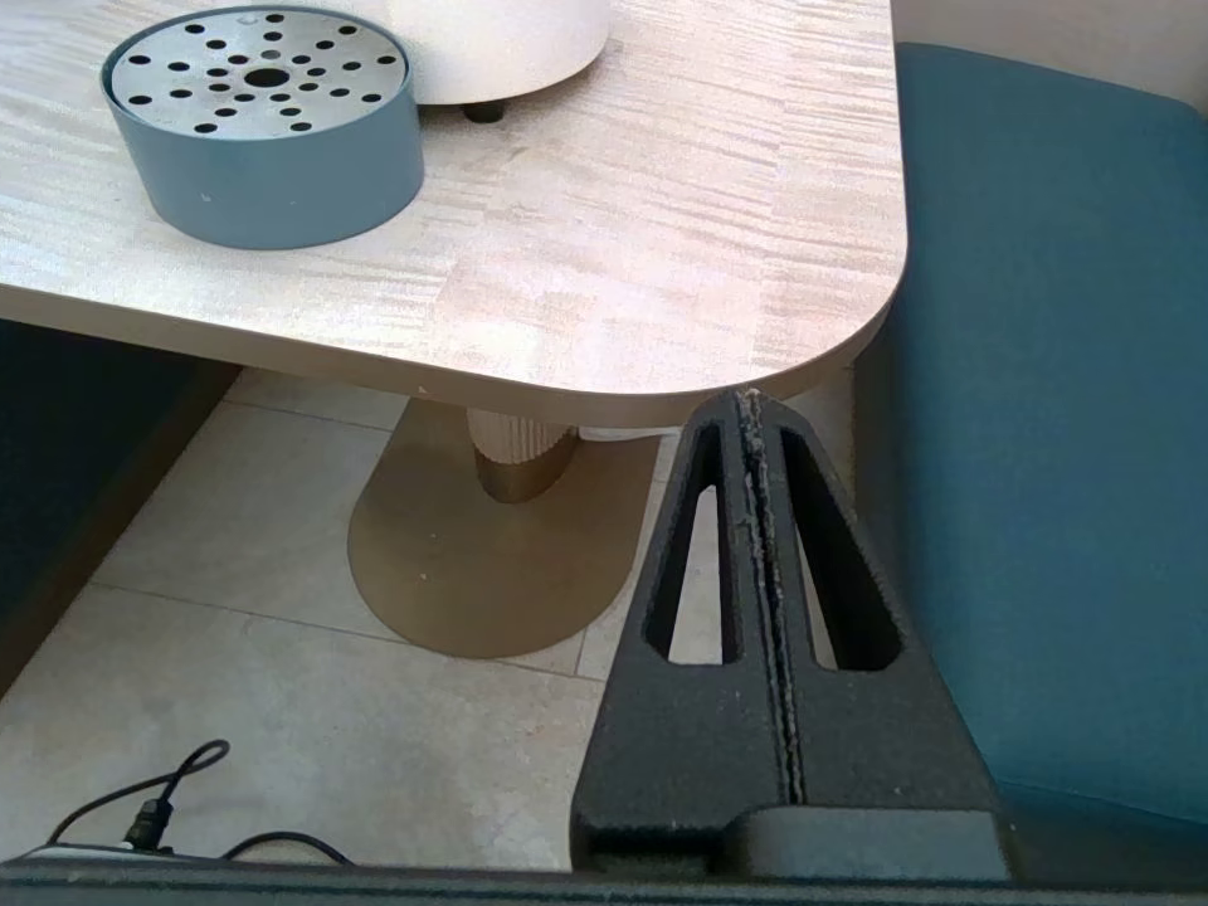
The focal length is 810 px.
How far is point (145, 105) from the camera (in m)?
0.32
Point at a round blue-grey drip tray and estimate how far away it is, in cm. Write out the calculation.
Position in the image: (267, 126)
Endpoints: (126, 147), (415, 106)
Apparent size = √((415 - 126)² + (147 - 106)²) = 292 px
Physical size ≈ 11.3 cm
Distance from the camera = focal length · physical size / apparent size = 810 · 11.3 / 292 = 31.3 cm
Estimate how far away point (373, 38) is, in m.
0.36
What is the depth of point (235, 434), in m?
1.17
